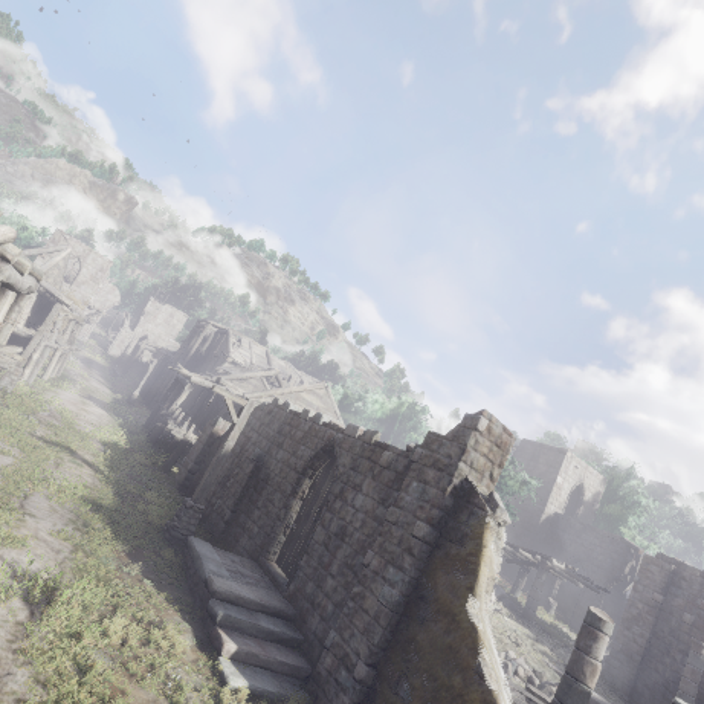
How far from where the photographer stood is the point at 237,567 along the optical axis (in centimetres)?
1352

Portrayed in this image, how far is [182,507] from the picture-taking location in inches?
595

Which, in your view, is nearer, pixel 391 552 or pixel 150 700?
pixel 150 700

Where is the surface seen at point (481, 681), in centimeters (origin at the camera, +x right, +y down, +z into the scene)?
(207, 532, 816)

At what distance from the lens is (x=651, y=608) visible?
2379 centimetres

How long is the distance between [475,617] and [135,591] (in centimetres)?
708

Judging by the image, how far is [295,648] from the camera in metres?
11.4

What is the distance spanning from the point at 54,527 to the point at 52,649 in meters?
4.65

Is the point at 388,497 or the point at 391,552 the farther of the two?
the point at 388,497

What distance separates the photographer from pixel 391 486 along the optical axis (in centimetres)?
1202

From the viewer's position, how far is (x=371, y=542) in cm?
1156

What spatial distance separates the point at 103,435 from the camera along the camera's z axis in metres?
22.6

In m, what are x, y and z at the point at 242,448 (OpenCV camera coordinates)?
(-4.44, 3.81, 19.44)

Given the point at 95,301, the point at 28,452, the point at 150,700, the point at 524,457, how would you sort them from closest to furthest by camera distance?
the point at 150,700
the point at 28,452
the point at 524,457
the point at 95,301

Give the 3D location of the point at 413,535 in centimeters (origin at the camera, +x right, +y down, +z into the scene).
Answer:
(123, 378, 1030)

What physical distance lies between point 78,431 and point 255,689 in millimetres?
16482

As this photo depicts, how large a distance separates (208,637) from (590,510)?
121 ft

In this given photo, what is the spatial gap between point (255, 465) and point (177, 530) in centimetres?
349

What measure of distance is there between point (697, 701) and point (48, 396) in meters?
34.0

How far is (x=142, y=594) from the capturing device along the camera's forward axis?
10679 mm

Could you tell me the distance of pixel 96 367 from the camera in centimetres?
5595

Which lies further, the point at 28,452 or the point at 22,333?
the point at 22,333

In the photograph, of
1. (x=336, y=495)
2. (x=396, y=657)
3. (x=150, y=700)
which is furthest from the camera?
(x=336, y=495)
